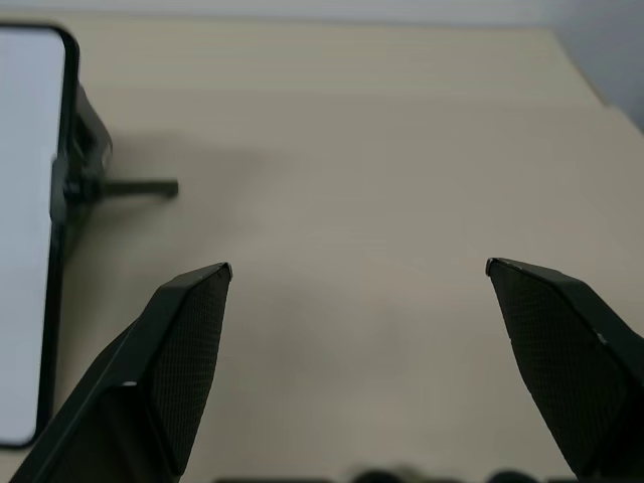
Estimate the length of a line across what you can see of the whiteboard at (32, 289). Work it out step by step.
Actual size ≈ 19.2 cm
Opposite edges: (32, 28), (32, 438)
Apparent size = 438 - 28 = 410 px
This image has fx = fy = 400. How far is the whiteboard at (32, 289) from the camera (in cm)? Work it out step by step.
Depth = focal length * actual size / apparent size = 400 * 19.2 / 410 = 18.7 cm
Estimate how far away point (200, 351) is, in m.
0.08
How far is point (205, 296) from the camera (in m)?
0.08
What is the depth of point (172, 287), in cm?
7.7
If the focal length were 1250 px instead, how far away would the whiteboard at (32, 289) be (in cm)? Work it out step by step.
Depth = focal length * actual size / apparent size = 1250 * 19.2 / 410 = 58.5 cm
